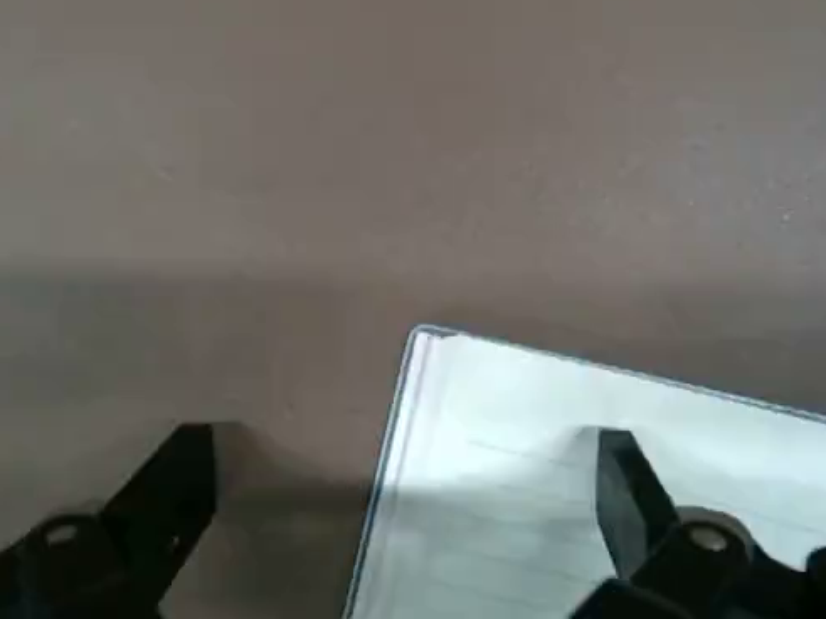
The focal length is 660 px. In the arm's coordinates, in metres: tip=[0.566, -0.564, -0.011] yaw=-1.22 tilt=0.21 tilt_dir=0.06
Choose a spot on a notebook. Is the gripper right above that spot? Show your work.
Notebook: pixel (480, 525)
Spot straight below the gripper: (409, 436)
Error right in the picture ≈ 0.015 m
Error up in the picture ≈ -0.016 m
Picture right, in the arm's axes = (cos(yaw), sin(yaw)) = (cos(-1.22), sin(-1.22)) = (0.344, -0.939)
Picture up, in the arm's axes = (-sin(yaw), cos(yaw)) = (0.939, 0.344)
Move = error right · picture right + error up · picture up = 0.015 · (0.344, -0.939) + (-0.016) · (0.939, 0.344) = (-0.010, -0.020) m
Goal = tip + move = (0.566, -0.564) + (-0.010, -0.020) = (0.556, -0.584) m
Length of the move = √((-0.010)² + (-0.020)²) = 0.022 m
Lined up (within 0.02 m)? 0.022 ≥ 0.02, so no
